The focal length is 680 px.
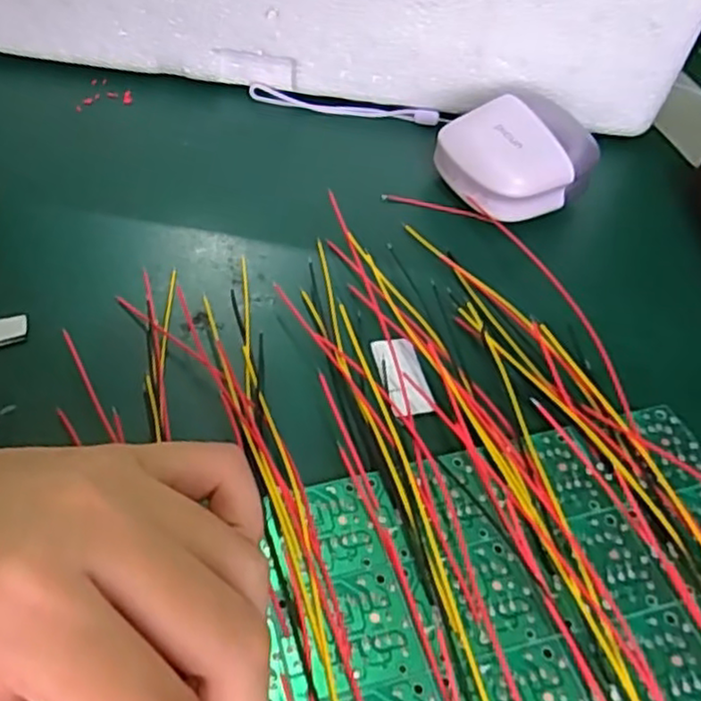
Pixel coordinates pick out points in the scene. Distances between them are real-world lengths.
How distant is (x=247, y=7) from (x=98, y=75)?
10.4 centimetres

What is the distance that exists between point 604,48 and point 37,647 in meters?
0.300

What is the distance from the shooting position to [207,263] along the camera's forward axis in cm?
27.8

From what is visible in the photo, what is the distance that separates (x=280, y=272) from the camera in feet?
0.915

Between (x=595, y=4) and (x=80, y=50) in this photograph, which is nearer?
(x=595, y=4)

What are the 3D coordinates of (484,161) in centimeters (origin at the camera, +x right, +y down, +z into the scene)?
(5.4, -8.3, 28.8)

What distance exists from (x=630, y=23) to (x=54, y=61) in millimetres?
291

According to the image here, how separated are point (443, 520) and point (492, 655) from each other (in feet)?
0.111

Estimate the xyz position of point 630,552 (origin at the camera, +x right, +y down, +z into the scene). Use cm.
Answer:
(7.3, 5.0, 22.1)

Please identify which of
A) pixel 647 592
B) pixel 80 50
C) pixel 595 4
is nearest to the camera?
pixel 647 592

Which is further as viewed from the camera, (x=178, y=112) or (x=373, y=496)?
(x=178, y=112)

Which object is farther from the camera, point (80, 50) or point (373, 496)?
point (80, 50)

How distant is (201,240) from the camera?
287mm

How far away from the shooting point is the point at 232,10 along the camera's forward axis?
0.297 meters

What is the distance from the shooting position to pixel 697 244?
308 millimetres

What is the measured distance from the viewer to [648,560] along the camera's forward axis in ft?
0.721

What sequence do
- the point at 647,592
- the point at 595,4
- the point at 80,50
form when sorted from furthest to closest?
the point at 80,50, the point at 595,4, the point at 647,592

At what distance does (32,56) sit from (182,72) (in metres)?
0.092

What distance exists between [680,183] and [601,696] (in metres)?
0.223

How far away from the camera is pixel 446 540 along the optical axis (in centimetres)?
21.6

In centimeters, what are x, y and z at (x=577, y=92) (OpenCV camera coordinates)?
(10.2, -12.2, 31.6)

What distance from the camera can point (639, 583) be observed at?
21.6 cm

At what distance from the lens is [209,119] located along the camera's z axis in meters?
0.341
